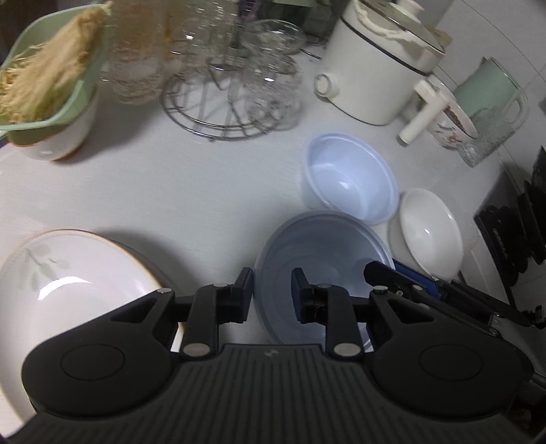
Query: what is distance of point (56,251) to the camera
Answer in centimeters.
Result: Maybe 14.5 cm.
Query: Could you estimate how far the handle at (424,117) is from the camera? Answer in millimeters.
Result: Roughly 319 mm.
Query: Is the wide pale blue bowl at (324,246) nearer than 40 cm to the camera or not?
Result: yes
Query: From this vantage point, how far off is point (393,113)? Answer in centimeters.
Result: Somewhere near 37.0 cm.
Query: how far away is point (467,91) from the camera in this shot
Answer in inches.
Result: It's roughly 18.3 in from the lens.
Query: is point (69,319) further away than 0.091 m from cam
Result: yes
